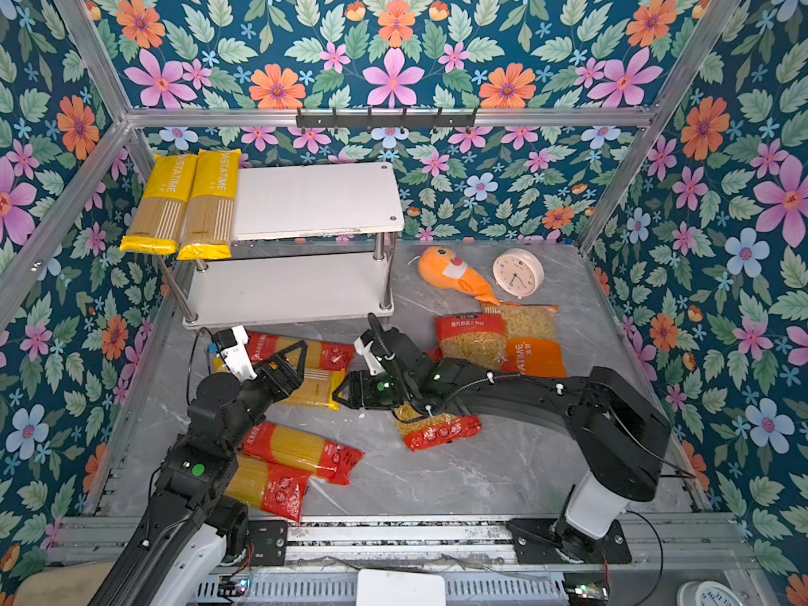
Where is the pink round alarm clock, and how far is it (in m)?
(520, 272), 1.057 m
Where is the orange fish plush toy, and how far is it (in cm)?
(438, 264), 106.6 cm
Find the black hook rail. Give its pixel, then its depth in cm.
(335, 122), 93.5 cm
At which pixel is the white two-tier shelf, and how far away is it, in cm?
(311, 244), 126.2 cm
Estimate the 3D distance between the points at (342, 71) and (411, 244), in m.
0.536
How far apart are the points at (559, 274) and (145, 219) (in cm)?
102.0
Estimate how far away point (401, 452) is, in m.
0.860
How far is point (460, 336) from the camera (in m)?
0.973
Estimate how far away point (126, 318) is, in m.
1.004
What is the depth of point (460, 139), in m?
1.015
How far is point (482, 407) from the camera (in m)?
0.591
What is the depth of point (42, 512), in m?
0.742
